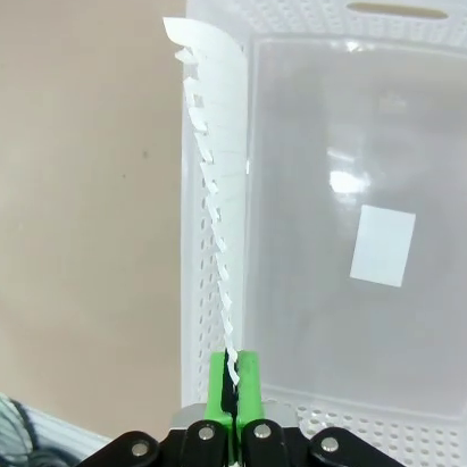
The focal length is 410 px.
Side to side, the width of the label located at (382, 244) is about 0.036 meters.
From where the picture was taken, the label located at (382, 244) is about 0.259 meters away.
